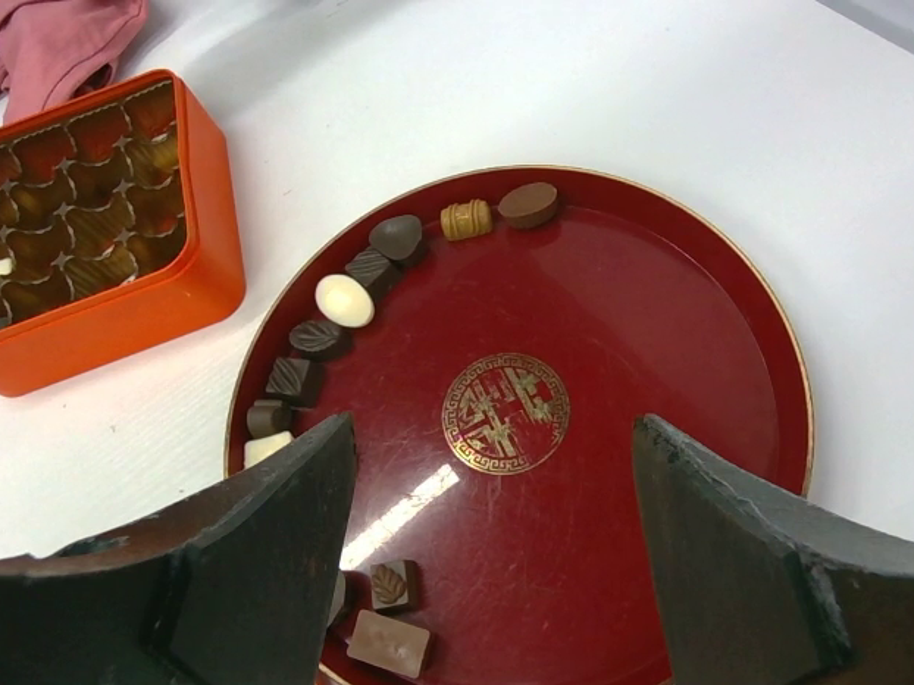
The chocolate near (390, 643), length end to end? About 1.5 inches
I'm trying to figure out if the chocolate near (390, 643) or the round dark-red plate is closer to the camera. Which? The chocolate
